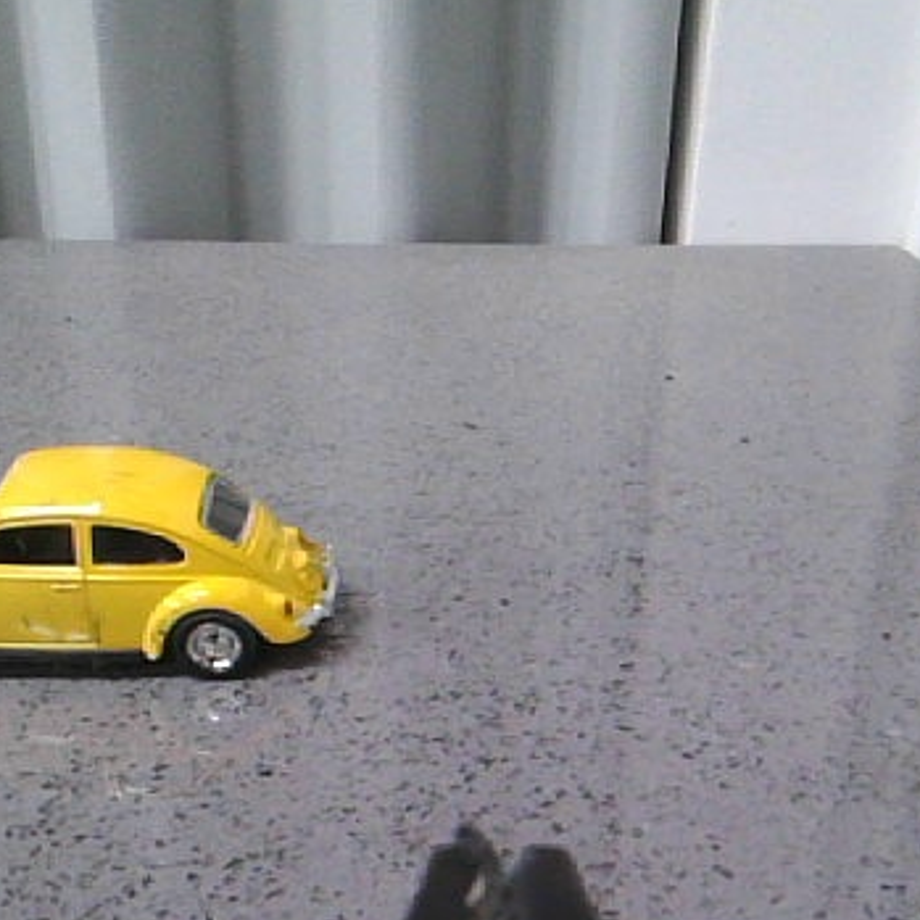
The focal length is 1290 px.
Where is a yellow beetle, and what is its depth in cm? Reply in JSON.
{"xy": [109, 546], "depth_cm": 27.4}
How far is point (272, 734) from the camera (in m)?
0.269
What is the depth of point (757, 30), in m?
0.595
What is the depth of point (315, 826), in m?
0.243
